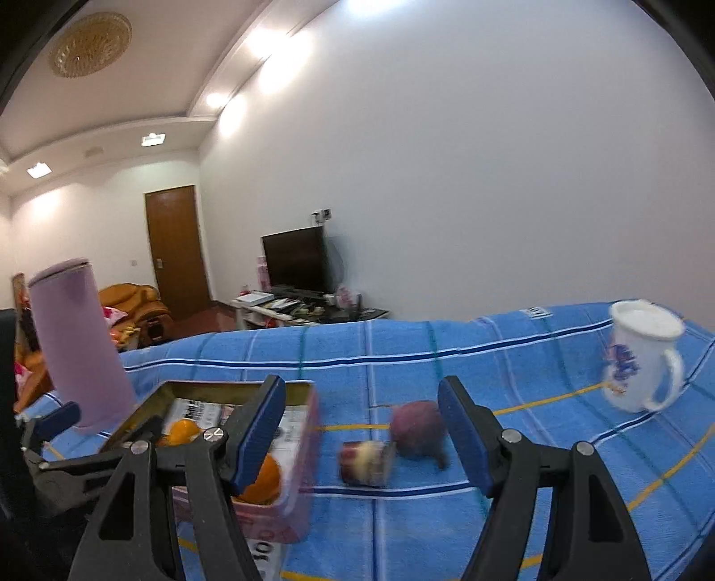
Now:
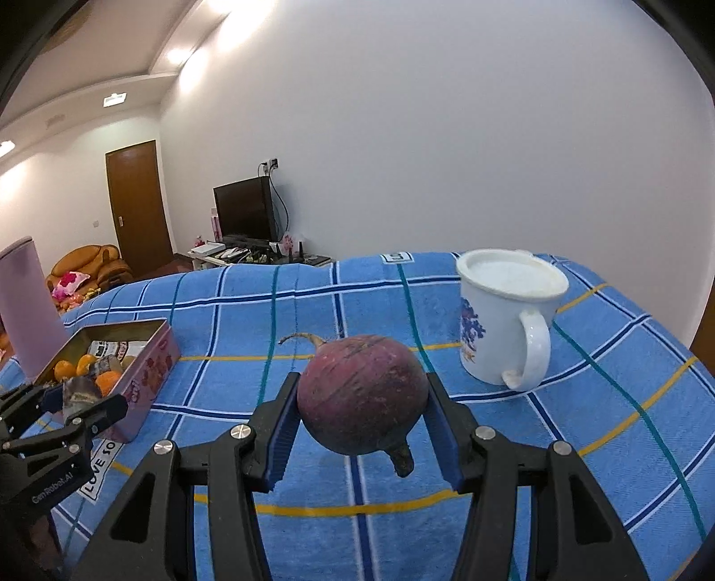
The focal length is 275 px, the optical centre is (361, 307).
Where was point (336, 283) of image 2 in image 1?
[499, 339]
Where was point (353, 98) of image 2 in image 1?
[408, 147]
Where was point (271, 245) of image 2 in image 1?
[327, 297]
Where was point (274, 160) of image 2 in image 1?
[326, 210]
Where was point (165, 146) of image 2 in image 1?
[204, 192]
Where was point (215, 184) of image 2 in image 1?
[262, 232]
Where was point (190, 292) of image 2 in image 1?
[323, 349]
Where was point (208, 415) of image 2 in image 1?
[416, 493]
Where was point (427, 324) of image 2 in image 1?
[574, 371]
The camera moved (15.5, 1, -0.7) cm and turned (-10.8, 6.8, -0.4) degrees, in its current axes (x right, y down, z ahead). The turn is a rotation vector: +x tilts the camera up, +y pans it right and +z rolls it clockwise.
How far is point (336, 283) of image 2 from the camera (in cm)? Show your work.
Match in image 1: (499, 339)
Lens distortion: too large to triangulate
Estimated depth ≈ 32.1 cm
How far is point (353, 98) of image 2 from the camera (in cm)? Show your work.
Match in image 1: (408, 147)
Lens distortion: too large to triangulate
Estimated depth ≈ 109.0 cm
